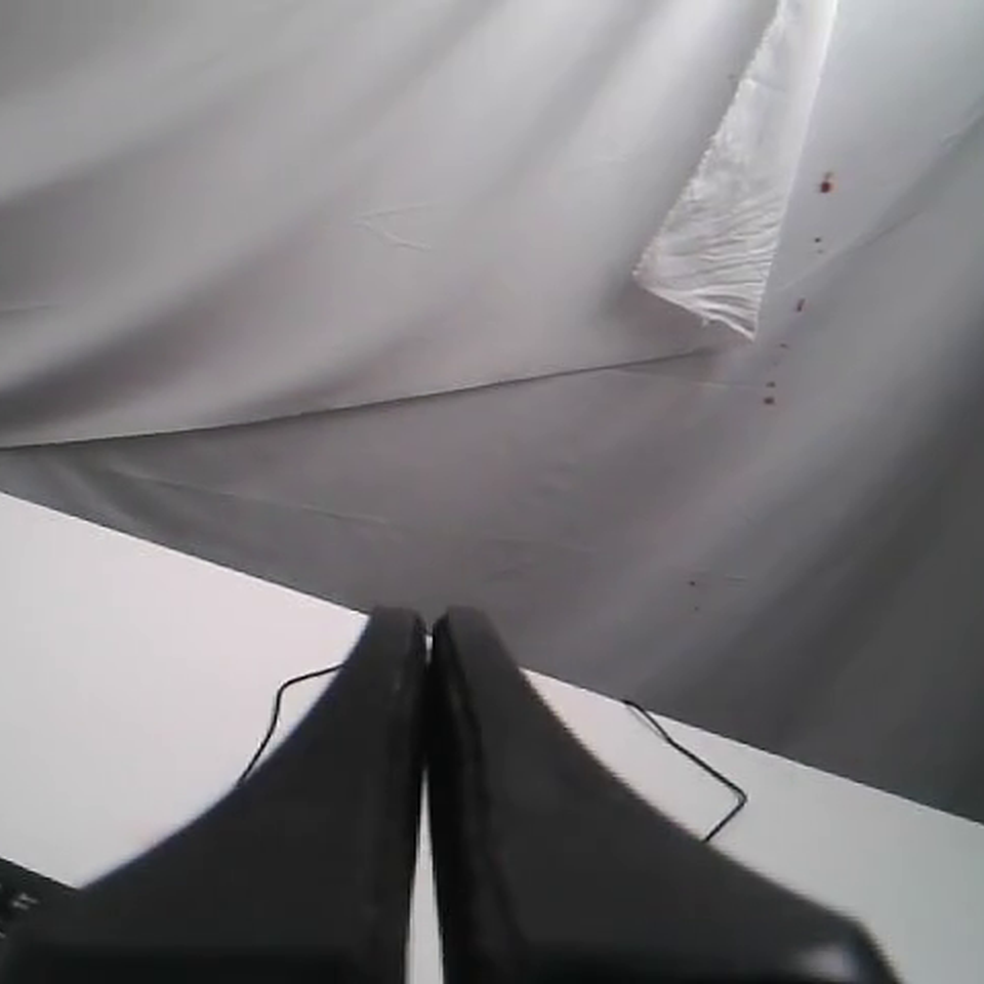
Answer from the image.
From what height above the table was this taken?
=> about 38.7cm
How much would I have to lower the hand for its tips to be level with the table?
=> about 31.7cm
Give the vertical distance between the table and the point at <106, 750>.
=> about 0.0cm
